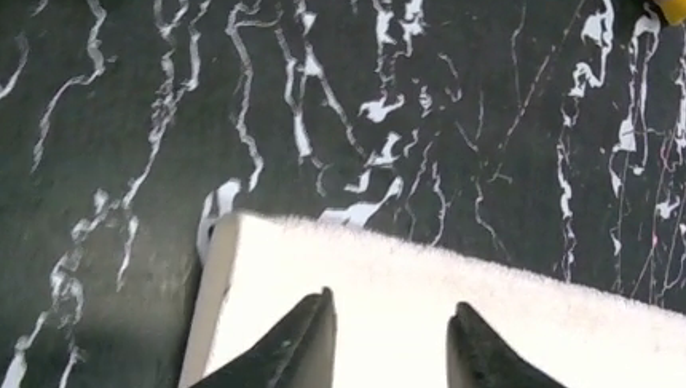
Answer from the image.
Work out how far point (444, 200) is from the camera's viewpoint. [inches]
about 12.3 inches
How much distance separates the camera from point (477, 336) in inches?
about 4.6 inches
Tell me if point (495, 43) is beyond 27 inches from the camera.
no
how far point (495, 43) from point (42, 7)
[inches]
about 7.9 inches
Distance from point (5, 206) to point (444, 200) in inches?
about 6.9 inches
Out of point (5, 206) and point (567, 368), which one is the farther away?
point (567, 368)
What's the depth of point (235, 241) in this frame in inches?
about 9.4 inches
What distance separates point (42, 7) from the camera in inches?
about 9.8 inches
